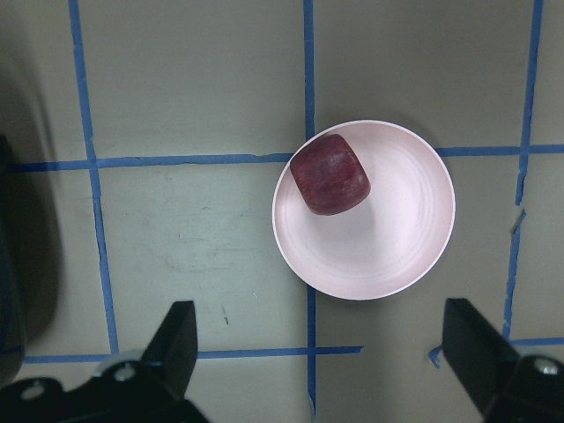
**what is distance of the spot at 181,316 to the camera
In millimetres, please.**
~129 mm

**Say the depth of the spot at 405,244. In millimetres, please.**
~469 mm

**What's the depth to the spot at 43,264? In millimetres, please.**
~471 mm

**Ranking the spot at 344,195 and the spot at 268,256 by distance from the camera, which comes out farther?**
the spot at 268,256

**Distance from camera to the spot at 146,164: does it exceed 1000 mm? Return a boolean.**
false

**Give the depth of the spot at 207,300 relative to the camera. In millimetres, please.**
~486 mm

